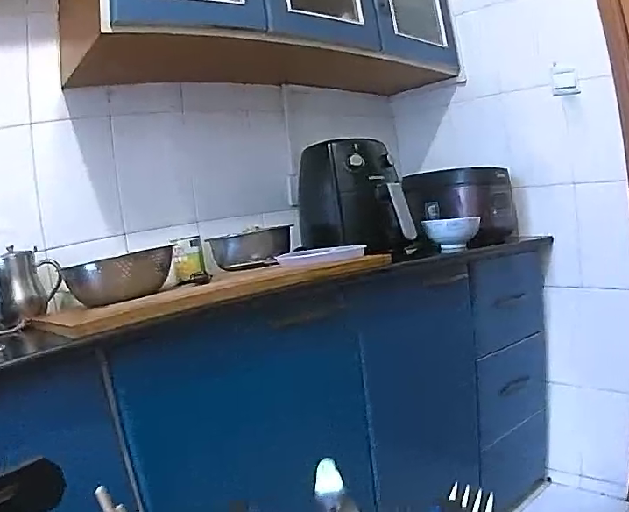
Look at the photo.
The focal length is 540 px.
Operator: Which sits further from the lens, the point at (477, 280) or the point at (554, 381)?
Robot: The point at (554, 381).
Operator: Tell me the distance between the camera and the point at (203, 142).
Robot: Roughly 1.38m.
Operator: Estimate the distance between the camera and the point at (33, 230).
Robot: Roughly 1.08m.
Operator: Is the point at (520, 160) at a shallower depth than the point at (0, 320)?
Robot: Nope.
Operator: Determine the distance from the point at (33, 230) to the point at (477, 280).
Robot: Roughly 1.03m.
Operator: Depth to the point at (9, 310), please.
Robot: Roughly 0.94m.
